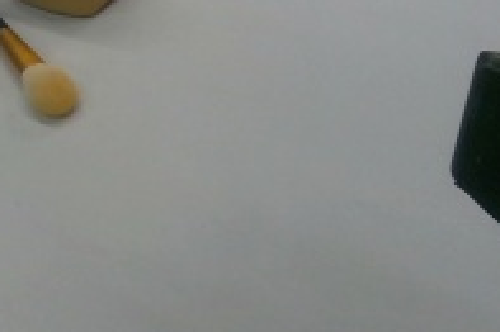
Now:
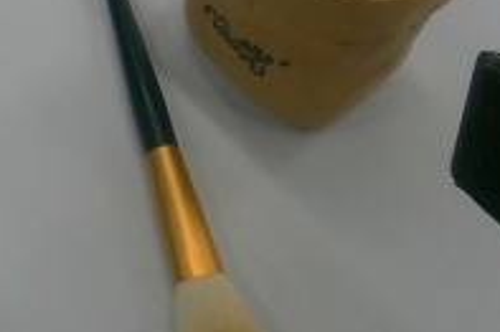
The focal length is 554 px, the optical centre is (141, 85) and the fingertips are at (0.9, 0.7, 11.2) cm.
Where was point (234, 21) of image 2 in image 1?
out of view
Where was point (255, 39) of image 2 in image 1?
out of view
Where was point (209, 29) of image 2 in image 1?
out of view
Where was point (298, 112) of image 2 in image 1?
[79, 2]
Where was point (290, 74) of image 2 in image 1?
out of view
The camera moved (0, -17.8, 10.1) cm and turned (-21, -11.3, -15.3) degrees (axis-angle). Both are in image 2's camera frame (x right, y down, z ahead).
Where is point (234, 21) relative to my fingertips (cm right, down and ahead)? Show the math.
In image 1: out of view, so can't triangulate
Depth ≈ 18.3 cm
Right of the camera = (x - centre x) · depth / focal length = (234 - 141) · 18.3 / 554 = 3.1 cm
Down from the camera = (y - centre y) · depth / focal length = (21 - 85) · 18.3 / 554 = -2.1 cm
From the fingertips = (right, down, depth) - fingertips = (3.1, -2.1, 18.3) - (0.9, 0.7, 11.2) = (2.2, -2.8, 7.1) cm
Between the fingers? no
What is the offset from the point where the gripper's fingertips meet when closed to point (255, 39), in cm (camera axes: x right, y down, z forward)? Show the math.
In image 1: out of view, so can't triangulate
Depth ≈ 18.0 cm
Right of the camera = (x - centre x) · depth / focal length = (255 - 141) · 18.0 / 554 = 3.7 cm
Down from the camera = (y - centre y) · depth / focal length = (39 - 85) · 18.0 / 554 = -1.5 cm
From the fingertips = (right, down, depth) - fingertips = (3.7, -1.5, 18.0) - (0.9, 0.7, 11.2) = (2.8, -2.2, 6.8) cm
Between the fingers? no
